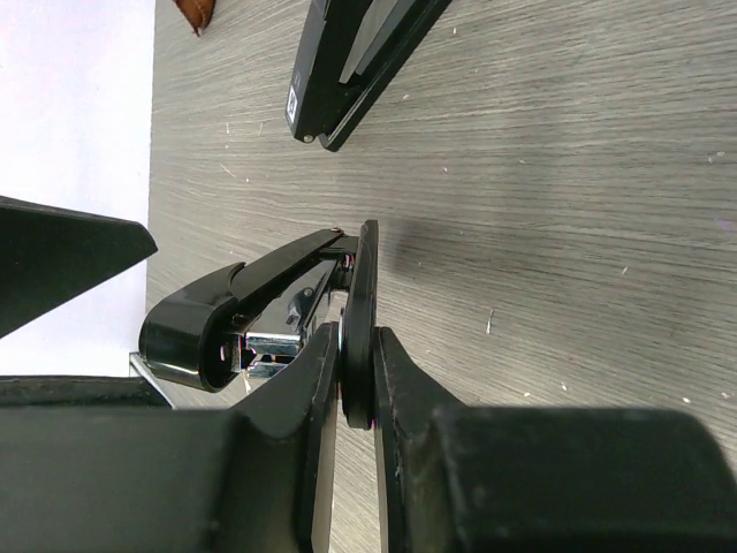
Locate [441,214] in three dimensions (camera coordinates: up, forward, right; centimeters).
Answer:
(3.6, 24.2, 4.2)

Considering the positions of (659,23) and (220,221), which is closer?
(659,23)

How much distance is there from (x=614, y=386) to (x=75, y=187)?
2.223ft

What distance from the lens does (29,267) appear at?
16.4 cm

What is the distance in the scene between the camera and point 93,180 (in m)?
0.62

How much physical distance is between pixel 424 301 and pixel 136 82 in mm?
586

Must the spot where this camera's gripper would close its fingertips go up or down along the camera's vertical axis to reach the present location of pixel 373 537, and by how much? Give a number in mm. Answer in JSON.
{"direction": "down", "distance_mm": 149}

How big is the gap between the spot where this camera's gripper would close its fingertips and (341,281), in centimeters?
6.1

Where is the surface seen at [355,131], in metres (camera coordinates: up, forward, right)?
(0.097, 0.293, -0.005)

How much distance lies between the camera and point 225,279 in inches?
6.36

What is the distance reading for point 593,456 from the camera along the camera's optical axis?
0.03 m

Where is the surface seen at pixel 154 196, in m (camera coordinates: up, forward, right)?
(0.114, 0.605, -0.279)

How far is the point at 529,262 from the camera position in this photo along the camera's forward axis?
206mm

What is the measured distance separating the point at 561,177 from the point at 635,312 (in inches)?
2.48

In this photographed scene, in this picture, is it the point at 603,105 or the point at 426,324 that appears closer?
the point at 603,105

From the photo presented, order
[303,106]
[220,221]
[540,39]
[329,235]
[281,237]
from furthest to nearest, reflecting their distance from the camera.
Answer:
[220,221] → [281,237] → [303,106] → [329,235] → [540,39]

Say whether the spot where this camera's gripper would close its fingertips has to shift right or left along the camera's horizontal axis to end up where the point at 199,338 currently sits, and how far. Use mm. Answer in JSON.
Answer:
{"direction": "left", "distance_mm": 45}

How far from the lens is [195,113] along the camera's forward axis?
491mm

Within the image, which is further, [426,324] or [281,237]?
[281,237]

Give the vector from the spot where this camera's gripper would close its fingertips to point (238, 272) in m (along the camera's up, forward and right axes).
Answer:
(0.021, 0.021, -0.044)

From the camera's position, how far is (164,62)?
563 millimetres

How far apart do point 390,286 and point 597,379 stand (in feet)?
0.41

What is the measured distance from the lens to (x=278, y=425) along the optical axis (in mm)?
71

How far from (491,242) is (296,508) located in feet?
0.59

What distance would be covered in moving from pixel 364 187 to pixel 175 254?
34.9 centimetres

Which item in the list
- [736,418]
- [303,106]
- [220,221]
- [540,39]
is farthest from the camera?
[220,221]

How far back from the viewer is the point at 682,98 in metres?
0.16
